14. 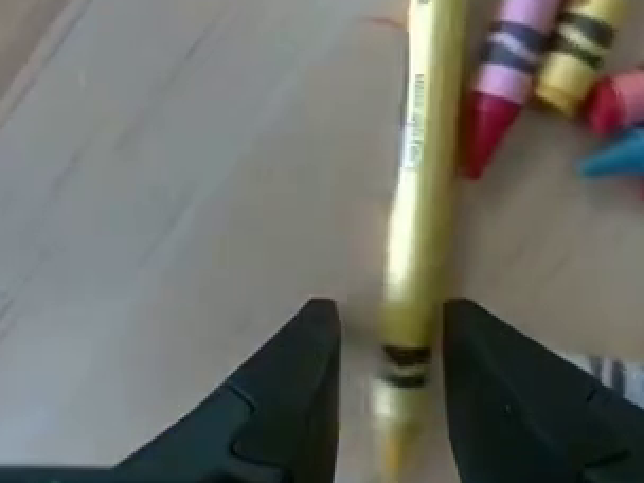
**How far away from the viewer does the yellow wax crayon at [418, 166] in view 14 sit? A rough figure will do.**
About 0.10 m from the camera.

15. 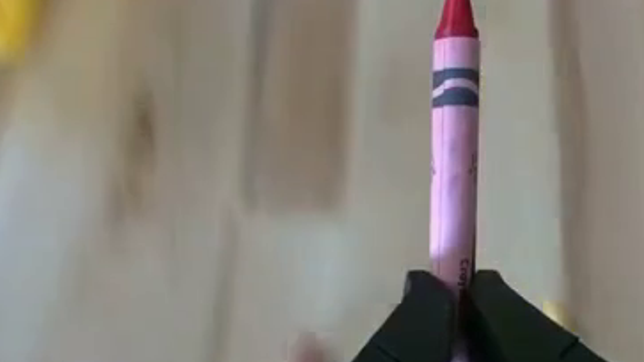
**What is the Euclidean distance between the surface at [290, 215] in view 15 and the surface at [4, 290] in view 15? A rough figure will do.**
~0.10 m

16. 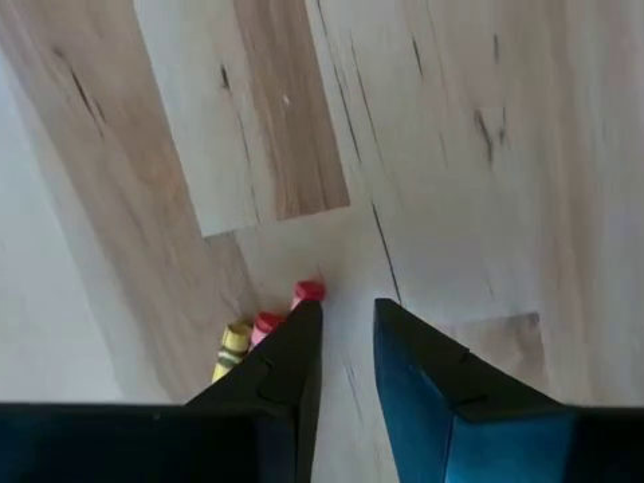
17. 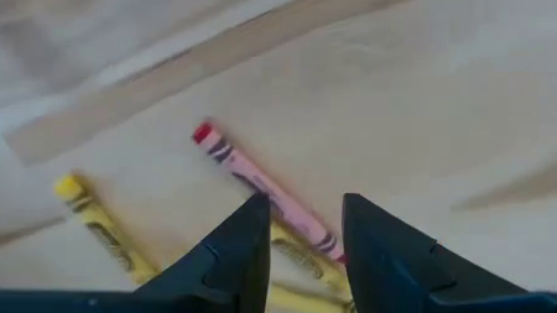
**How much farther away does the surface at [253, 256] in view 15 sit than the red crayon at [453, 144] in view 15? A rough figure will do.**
That's about 0.13 m.

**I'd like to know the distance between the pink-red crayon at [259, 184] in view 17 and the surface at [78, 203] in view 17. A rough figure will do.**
Roughly 0.08 m in a straight line.

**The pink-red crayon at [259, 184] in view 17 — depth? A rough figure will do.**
Maybe 0.16 m.

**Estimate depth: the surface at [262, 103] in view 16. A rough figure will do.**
Depth: 0.11 m.

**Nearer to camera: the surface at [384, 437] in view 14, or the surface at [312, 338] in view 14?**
The surface at [312, 338] in view 14, by the look of it.

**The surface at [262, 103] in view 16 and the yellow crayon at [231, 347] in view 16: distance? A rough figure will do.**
The distance is about 0.07 m.

